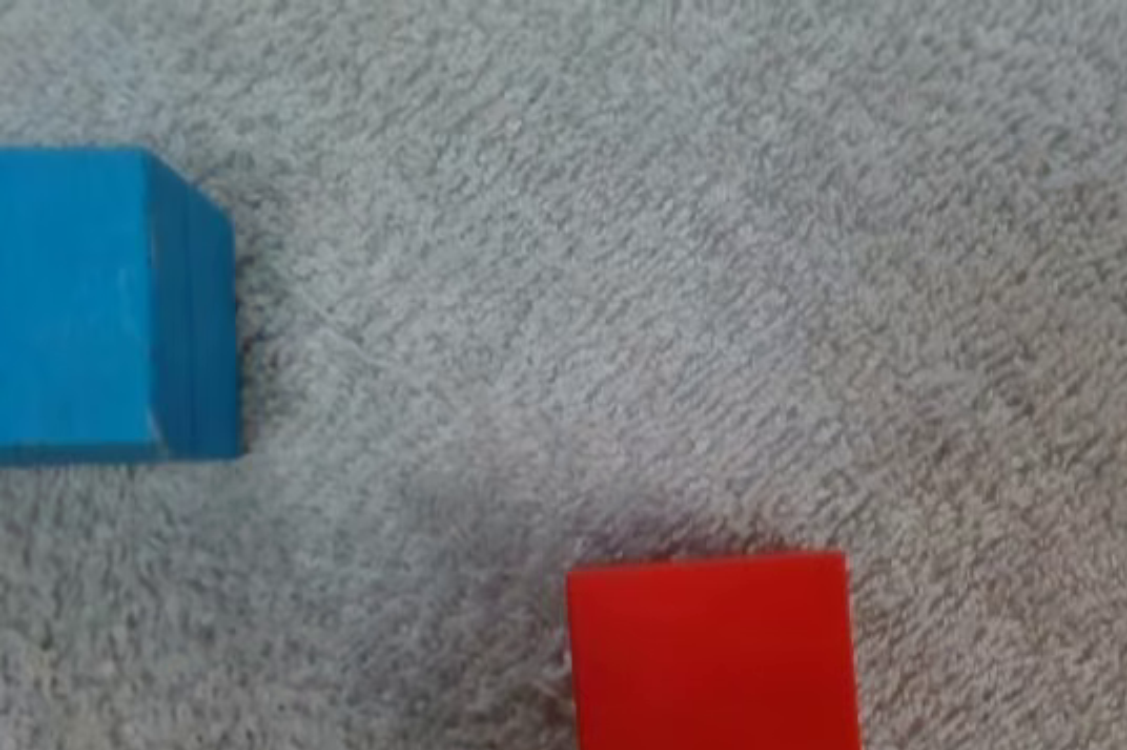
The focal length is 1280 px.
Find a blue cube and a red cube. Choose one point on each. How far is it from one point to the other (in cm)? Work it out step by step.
Blue cube: pixel (104, 307), depth ≈ 15.5 cm
Red cube: pixel (715, 700), depth ≈ 17.9 cm
Difference in the image plane ≈ 9.0 cm
Depth difference = 17.9 - 15.5 = 2.4 cm
Distance = √(difference in the image plane² + depth difference²) = √(9.0² + 2.4²) = 9.3 cm
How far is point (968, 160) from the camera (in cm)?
22.3
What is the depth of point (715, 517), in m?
0.217
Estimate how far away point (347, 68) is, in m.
0.216
